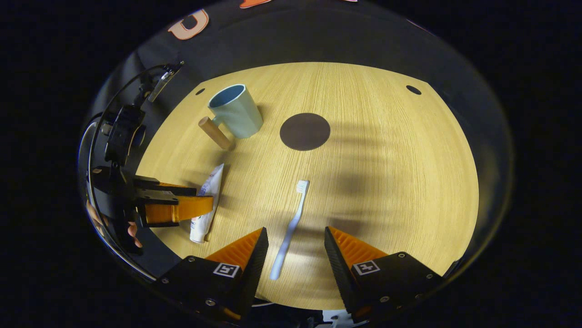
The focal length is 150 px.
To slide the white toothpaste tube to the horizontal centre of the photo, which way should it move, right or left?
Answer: right
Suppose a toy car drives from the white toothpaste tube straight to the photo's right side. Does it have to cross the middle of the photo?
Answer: yes
